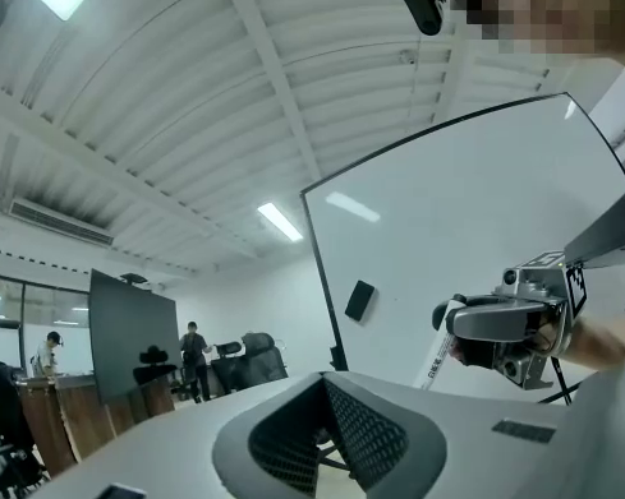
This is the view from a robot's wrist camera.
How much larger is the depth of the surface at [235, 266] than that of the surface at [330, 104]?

8.8 ft

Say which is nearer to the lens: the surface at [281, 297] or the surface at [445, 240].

The surface at [445, 240]

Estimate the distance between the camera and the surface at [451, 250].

1.5 ft

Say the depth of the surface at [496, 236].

1.3 ft

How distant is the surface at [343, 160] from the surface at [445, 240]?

7.1 ft

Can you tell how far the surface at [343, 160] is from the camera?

7.7 ft

